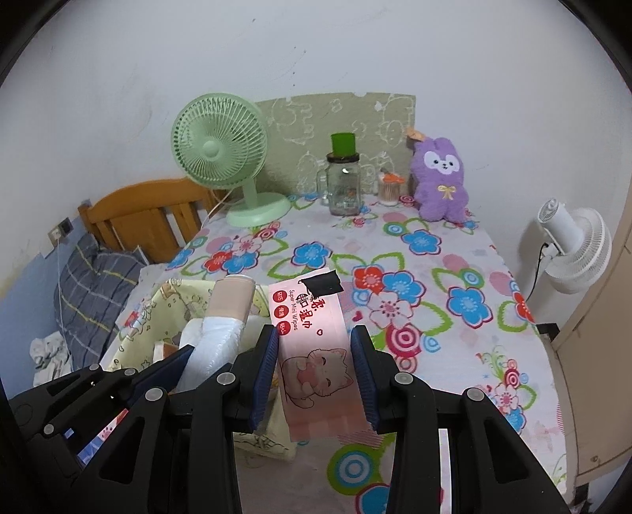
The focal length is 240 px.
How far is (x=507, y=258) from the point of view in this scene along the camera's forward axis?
667mm

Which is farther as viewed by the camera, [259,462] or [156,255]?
[156,255]

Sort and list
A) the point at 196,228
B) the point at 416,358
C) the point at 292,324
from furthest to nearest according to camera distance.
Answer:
1. the point at 196,228
2. the point at 416,358
3. the point at 292,324

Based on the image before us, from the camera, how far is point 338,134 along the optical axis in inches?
17.67

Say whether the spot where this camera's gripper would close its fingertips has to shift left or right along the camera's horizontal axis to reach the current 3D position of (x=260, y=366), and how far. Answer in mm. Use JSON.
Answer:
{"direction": "left", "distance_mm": 22}

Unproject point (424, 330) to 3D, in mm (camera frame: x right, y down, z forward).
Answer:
(146, 78, 293)

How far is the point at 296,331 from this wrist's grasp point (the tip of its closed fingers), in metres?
0.014

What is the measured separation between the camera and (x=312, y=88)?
479 mm

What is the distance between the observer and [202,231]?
58.0cm

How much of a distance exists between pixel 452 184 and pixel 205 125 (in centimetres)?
52.6

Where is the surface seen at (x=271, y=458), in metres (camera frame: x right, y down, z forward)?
(-0.043, 0.189, 0.190)

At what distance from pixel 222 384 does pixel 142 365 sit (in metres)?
0.227

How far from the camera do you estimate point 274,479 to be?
0.565 feet

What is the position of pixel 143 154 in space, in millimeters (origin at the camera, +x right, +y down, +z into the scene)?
(-607, -414, 634)

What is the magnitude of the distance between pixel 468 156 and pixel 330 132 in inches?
14.89

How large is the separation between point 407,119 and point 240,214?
485 mm

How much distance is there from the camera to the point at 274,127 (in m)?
0.562

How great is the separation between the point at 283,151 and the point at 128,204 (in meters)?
0.677

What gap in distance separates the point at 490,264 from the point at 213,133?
22.64 inches

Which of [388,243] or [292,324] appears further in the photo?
[388,243]

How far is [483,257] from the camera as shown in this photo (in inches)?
15.28

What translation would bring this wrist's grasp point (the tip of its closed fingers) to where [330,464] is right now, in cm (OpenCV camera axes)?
(1.5, 15.2, 5.3)

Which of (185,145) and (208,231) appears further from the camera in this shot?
(208,231)

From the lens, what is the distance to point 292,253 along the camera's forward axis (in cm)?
45.4

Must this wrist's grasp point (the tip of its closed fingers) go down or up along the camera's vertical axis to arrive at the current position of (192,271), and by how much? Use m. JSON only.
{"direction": "up", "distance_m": 0.037}

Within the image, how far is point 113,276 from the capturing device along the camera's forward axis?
0.724m

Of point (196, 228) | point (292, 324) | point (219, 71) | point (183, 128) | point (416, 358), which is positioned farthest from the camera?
point (196, 228)
